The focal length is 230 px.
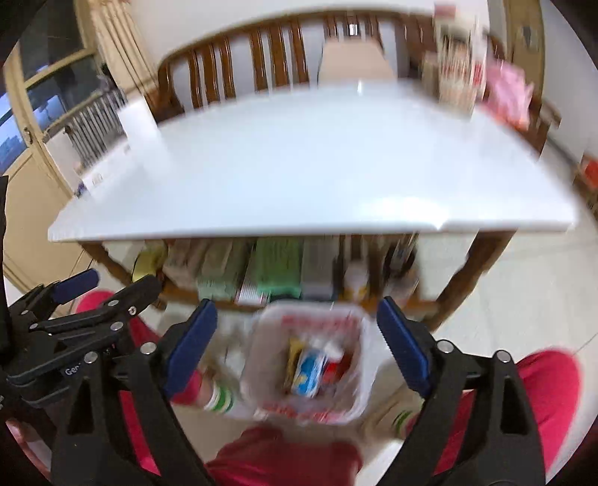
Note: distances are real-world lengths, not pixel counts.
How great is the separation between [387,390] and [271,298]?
0.39 m

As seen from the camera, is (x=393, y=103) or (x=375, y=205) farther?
(x=393, y=103)

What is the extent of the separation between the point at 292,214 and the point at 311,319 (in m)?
0.33

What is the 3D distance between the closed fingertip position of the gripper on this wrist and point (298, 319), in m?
0.37

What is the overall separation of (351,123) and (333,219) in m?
0.19

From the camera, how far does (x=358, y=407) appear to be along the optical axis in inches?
11.70

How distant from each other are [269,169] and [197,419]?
2.363 ft

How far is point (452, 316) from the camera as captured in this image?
55.0 cm

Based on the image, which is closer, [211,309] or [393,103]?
[211,309]

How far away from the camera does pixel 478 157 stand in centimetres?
20.0

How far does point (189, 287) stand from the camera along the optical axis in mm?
552

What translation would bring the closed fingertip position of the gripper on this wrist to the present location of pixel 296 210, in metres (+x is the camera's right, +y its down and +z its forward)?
(-0.004, -0.061, 0.065)

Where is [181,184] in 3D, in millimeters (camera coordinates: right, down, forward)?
(-155, -72, 267)

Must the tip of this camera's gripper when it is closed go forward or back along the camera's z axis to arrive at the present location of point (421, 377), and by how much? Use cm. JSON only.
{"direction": "back", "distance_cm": 6.9}

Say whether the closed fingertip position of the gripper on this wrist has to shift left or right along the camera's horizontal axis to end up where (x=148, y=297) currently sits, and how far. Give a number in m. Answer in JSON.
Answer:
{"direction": "left", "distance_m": 0.097}

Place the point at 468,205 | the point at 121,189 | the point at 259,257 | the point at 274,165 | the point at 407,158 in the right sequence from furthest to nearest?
1. the point at 259,257
2. the point at 121,189
3. the point at 274,165
4. the point at 407,158
5. the point at 468,205

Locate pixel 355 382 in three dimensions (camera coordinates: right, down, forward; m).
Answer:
(0.099, 0.250, 0.340)

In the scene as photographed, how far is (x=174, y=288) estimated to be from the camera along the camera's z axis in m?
0.58

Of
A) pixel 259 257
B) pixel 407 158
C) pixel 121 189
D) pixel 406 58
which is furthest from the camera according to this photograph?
pixel 406 58

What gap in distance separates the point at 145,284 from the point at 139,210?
7.53 inches

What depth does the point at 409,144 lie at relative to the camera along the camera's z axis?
0.23m

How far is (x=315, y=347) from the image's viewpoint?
1.658 ft

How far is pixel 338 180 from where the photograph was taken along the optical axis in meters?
0.21

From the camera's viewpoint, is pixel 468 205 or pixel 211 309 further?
pixel 468 205

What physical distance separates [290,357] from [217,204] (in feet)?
1.39

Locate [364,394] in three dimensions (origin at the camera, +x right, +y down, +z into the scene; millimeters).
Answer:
(109, 260, 313)

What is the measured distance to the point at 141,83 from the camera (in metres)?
0.94
